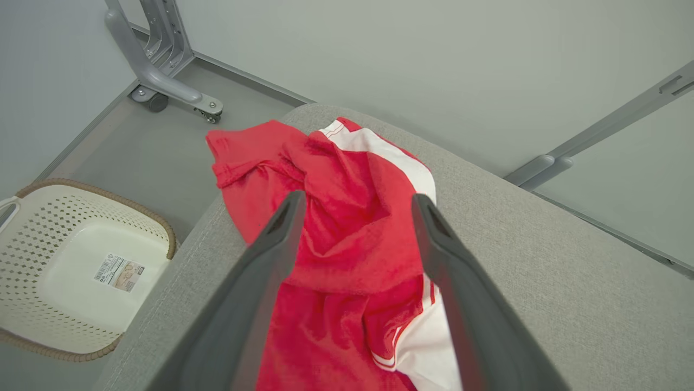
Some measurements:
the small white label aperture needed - 3 inches
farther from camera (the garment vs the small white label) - the small white label
